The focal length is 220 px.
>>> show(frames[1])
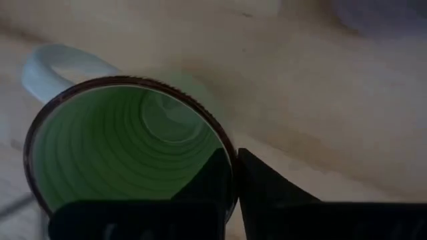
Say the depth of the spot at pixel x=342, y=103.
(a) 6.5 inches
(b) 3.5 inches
(a) 6.5 inches
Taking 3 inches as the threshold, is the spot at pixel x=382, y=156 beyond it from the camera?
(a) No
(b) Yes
(b) Yes
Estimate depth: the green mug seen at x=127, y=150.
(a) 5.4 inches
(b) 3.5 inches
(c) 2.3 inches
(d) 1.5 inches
(a) 5.4 inches
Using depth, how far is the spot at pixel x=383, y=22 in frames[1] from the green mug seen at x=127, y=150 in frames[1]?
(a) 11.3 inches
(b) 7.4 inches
(b) 7.4 inches
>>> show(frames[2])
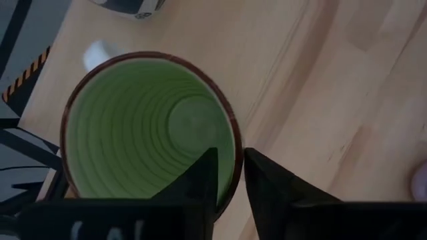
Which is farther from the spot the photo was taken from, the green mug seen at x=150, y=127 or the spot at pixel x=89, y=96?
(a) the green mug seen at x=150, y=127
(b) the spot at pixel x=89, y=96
(a) the green mug seen at x=150, y=127
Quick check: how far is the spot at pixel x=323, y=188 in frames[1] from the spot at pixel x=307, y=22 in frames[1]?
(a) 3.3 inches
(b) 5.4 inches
(b) 5.4 inches
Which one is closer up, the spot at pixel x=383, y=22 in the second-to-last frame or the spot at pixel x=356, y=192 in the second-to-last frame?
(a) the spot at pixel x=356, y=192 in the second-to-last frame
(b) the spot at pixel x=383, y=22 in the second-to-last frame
(b) the spot at pixel x=383, y=22 in the second-to-last frame
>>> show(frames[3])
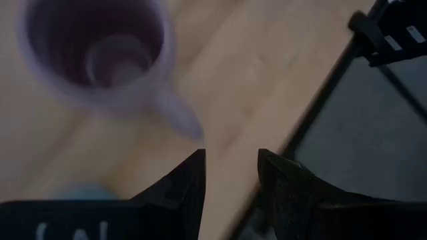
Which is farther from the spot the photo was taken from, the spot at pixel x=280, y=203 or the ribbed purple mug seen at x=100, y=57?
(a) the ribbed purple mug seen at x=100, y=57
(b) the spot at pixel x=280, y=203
(a) the ribbed purple mug seen at x=100, y=57
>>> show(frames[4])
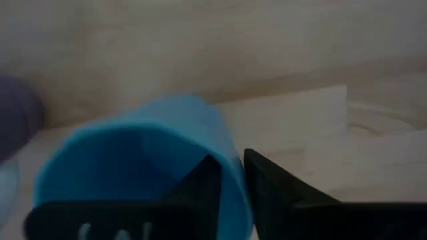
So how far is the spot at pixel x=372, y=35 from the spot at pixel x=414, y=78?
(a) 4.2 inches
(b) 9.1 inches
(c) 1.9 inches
(c) 1.9 inches
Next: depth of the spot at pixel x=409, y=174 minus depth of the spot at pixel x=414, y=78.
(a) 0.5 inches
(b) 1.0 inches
(b) 1.0 inches
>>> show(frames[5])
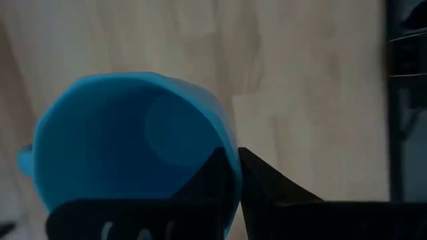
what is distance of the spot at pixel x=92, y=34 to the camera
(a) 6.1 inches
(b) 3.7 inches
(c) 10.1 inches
(c) 10.1 inches
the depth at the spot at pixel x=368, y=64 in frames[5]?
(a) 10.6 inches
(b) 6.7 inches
(a) 10.6 inches
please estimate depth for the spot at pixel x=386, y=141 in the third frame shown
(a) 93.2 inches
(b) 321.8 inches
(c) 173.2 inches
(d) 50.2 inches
(d) 50.2 inches
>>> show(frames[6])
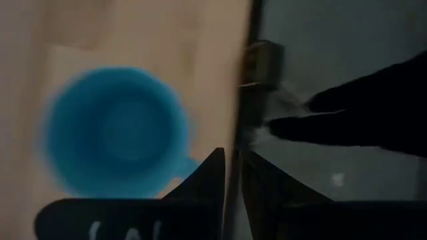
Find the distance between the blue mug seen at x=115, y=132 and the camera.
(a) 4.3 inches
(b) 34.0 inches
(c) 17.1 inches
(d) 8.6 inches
(d) 8.6 inches
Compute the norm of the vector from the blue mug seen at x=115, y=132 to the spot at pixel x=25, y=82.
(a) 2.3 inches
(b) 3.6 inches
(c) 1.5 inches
(b) 3.6 inches
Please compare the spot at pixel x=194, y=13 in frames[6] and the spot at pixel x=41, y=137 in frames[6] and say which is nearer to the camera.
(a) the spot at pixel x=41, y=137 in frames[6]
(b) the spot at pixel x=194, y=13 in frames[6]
(a) the spot at pixel x=41, y=137 in frames[6]
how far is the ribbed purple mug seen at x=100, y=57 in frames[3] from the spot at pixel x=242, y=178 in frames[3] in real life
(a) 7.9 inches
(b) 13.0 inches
(a) 7.9 inches
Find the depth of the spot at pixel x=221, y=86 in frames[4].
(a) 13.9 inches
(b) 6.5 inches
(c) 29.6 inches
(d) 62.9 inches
(b) 6.5 inches
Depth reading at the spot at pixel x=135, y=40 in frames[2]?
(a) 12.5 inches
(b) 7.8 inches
(b) 7.8 inches
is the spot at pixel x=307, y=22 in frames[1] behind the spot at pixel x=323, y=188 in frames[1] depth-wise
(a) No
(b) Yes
(a) No
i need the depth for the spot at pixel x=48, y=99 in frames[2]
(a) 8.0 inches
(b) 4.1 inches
(a) 8.0 inches
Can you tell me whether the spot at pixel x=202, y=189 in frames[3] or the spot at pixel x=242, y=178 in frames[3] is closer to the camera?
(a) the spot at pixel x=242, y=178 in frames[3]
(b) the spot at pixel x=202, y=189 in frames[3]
(b) the spot at pixel x=202, y=189 in frames[3]
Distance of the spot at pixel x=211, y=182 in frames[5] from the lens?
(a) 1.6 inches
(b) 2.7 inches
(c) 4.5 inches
(b) 2.7 inches
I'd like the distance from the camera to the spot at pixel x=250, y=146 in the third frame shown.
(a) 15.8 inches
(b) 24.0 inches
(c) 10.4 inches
(c) 10.4 inches
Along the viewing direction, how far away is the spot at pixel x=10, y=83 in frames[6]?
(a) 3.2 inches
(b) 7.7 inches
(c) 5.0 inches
(b) 7.7 inches
